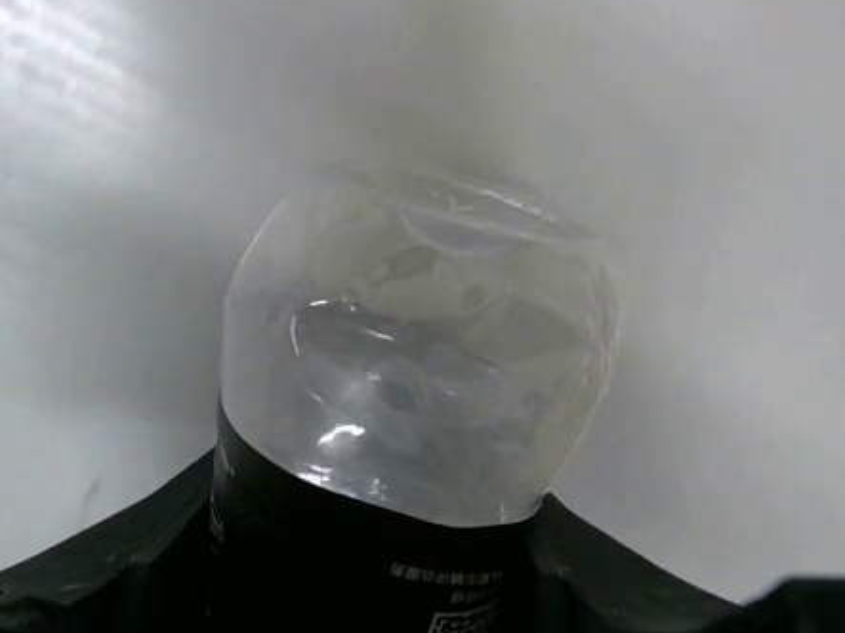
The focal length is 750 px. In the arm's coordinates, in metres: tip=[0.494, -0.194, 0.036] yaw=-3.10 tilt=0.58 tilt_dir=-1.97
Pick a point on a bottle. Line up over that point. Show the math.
Bottle: at (390, 485)
Where the gripper would land: (366, 462)
Gap right in the picture ≈ -0.007 m (measured in the arm's xy plane; from this camera angle, the point appears right of the landing spot)
Gap up in the picture ≈ 0.021 m (measured in the arm's xy plane; from this camera angle, the point appears below the landing spot)
Picture right, in the arm's axes = (cos(yaw), sin(yaw)) = (cos(-3.10), sin(-3.10)) = (-0.999, -0.042)
Picture up, in the arm's axes = (-sin(yaw), cos(yaw)) = (0.042, -0.999)
Move = gap right × picture right + gap up × picture up = -0.007 × (-0.999, -0.042) + 0.021 × (0.042, -0.999) = (0.008, -0.021) m
New position = tip + move = (0.494, -0.194) + (0.008, -0.021) = (0.502, -0.215) m
Length of the move = √(0.008² + (-0.021)²) = 0.022 m
Lined up already (within 0.02 m)? 0.022 ≥ 0.02, so no
